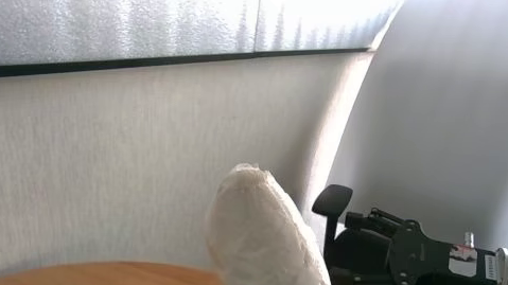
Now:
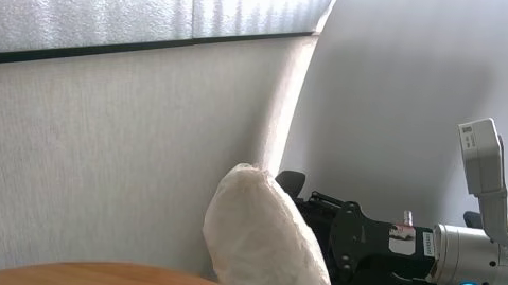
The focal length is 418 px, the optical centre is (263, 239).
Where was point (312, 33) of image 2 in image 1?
[368, 49]
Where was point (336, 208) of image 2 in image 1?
[396, 225]
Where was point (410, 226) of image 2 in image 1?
[472, 247]
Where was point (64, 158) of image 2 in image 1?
[127, 162]
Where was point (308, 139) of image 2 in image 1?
[357, 154]
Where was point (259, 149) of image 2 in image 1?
[307, 162]
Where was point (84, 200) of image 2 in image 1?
[142, 203]
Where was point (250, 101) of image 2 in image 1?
[303, 114]
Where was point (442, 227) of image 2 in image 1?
[506, 251]
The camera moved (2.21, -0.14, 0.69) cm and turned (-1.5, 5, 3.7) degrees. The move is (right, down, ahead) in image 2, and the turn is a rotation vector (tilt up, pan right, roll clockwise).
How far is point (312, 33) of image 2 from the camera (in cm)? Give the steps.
In image 1: (368, 49)
Lens distortion: small
Without the rotation = (368, 49) rotated by (1.5, -5, -3.7) degrees = (318, 34)
Parallax in x = 318 - 312 = 6 px, too small to triangulate
Depth ≈ 130.5 cm
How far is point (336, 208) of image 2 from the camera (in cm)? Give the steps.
In image 1: (396, 225)
Lens distortion: small
Without the rotation = (396, 225) rotated by (1.5, -5, -3.7) degrees = (356, 207)
Parallax in x = 356 - 336 = 20 px
Pixels from centre = 356 - 263 = 93 px
Depth = (focal length * move right - pixels from centre * move ahead) / parallax = (418 * 2.21 - 93 * 0.69) / 20 = (923.78 - 64.17) / 20 = 859.61 / 20 = 43.0 cm
